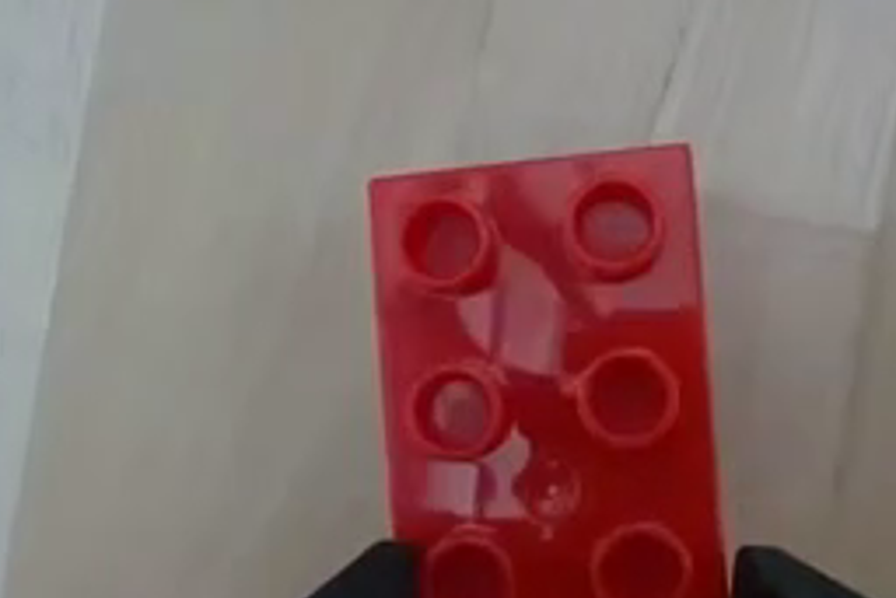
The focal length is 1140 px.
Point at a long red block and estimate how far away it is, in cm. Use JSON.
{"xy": [551, 470], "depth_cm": 9.6}
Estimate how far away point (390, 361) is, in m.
0.098
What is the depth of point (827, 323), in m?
0.102
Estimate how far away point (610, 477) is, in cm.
9.5
